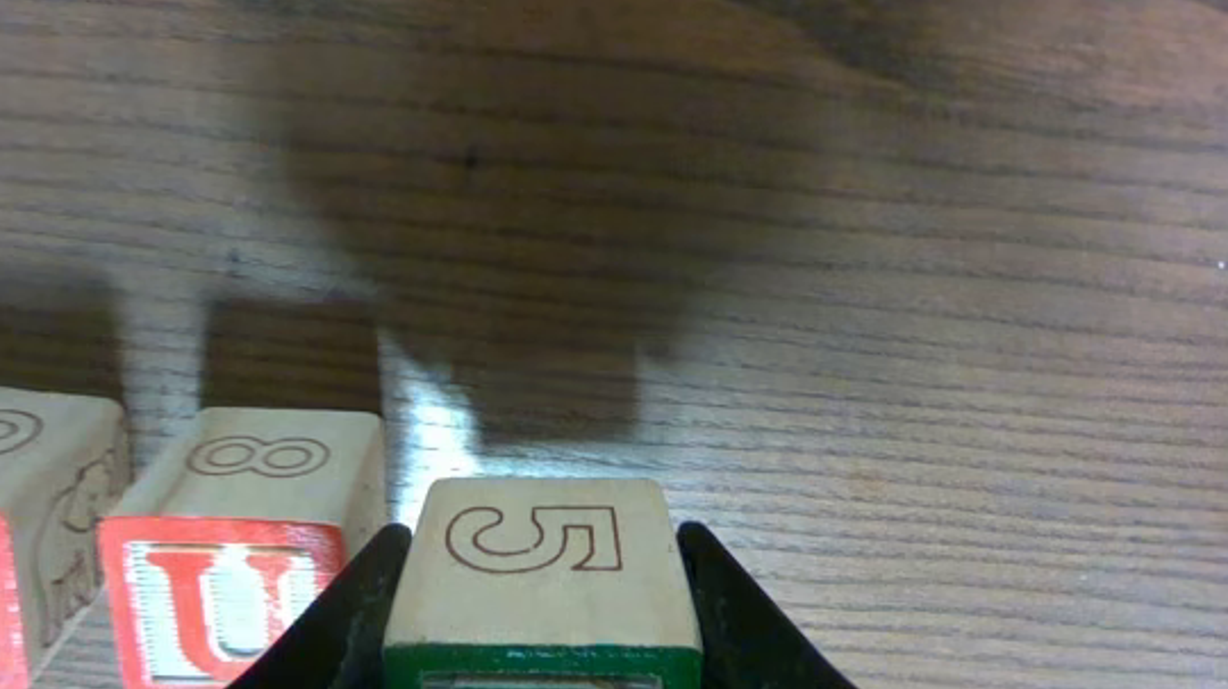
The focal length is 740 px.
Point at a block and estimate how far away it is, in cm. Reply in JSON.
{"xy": [540, 626], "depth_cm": 7.1}
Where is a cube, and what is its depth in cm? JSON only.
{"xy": [233, 533], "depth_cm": 9.0}
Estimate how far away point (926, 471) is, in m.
0.124
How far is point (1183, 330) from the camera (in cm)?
11.7
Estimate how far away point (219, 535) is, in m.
0.090
